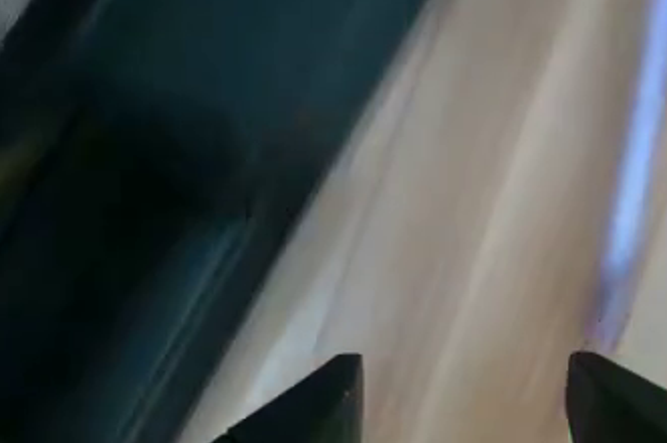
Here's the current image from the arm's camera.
Operator: Quick one: lateral offset from the jaws to the pen at <649, 105> (mm)? Count right as positive.
Robot: +55
Operator: Along the gripper's pointing direction, would the pen at <649, 105> lie beyond a 58 millimetres advance? True or false?
Robot: true
